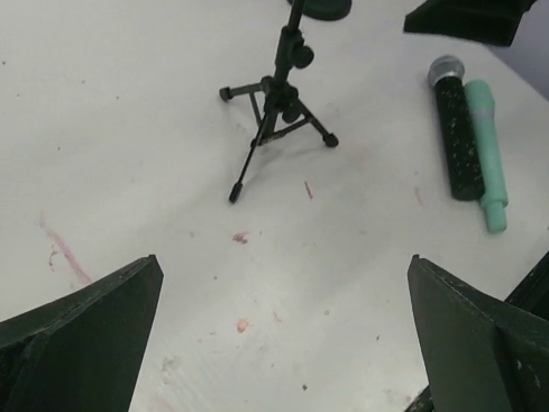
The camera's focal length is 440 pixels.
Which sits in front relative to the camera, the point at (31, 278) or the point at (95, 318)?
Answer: point at (95, 318)
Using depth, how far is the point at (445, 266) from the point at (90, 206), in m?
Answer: 0.391
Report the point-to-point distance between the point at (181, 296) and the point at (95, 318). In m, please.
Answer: 0.327
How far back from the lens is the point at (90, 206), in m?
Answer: 0.456
